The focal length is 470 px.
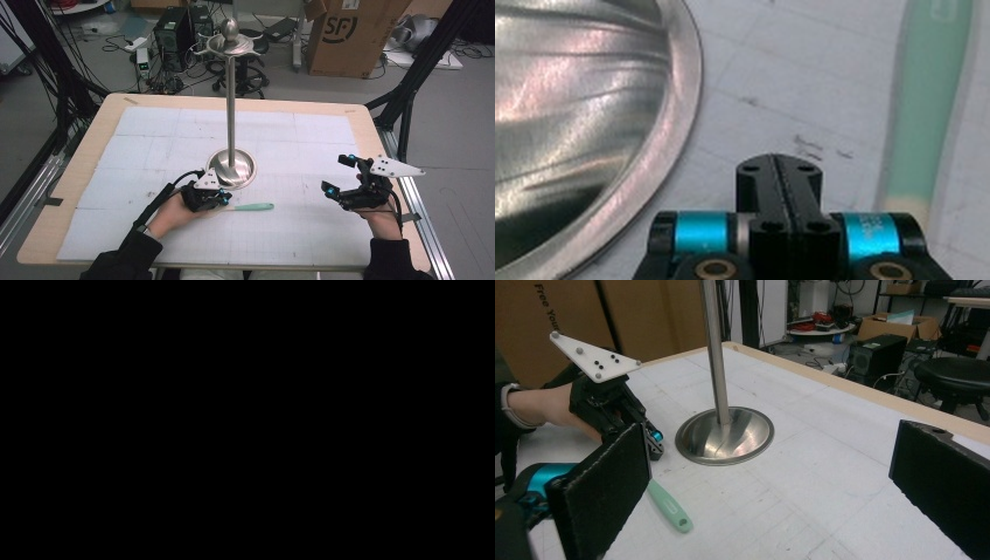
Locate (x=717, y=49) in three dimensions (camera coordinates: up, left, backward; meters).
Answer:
(0.027, 0.008, -0.144)

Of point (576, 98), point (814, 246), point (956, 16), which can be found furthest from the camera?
point (956, 16)

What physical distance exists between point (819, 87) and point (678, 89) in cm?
4.0

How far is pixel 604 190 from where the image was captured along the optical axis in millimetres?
113

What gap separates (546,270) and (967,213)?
0.100 m

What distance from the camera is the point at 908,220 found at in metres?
0.080

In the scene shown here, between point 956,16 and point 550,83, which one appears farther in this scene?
point 956,16

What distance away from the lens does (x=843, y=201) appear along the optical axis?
0.379ft

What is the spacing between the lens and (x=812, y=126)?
128 mm

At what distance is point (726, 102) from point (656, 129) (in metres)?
0.021

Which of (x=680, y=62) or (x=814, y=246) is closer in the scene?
(x=814, y=246)

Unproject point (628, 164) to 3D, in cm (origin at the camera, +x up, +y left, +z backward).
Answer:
(-0.6, 2.9, -11.7)

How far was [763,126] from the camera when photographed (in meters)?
0.128

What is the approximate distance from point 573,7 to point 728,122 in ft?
0.206

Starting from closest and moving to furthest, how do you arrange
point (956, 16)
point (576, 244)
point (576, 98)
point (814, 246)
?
point (814, 246)
point (576, 244)
point (576, 98)
point (956, 16)

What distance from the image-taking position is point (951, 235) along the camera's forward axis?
11.1 cm

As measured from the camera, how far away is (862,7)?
15.6 centimetres

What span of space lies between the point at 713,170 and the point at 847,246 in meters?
0.051

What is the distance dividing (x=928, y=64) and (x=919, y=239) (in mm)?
77

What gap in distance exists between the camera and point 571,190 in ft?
0.367

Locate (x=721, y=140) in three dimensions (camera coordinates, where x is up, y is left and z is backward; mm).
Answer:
(0, 6, -125)

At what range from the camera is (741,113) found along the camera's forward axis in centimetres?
13.0

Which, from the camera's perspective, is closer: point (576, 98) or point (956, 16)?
point (576, 98)
